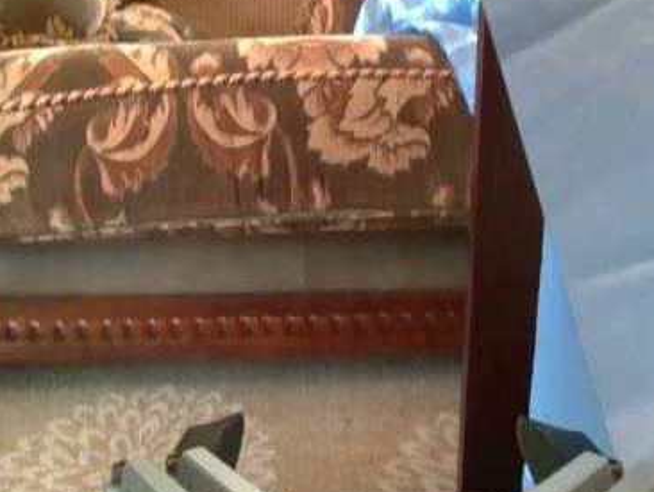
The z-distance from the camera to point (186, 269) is 0.98 m.
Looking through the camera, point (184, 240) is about 0.97 m away.
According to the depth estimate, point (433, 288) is 1.01 m from the camera.
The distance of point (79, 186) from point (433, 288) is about 0.58 m.
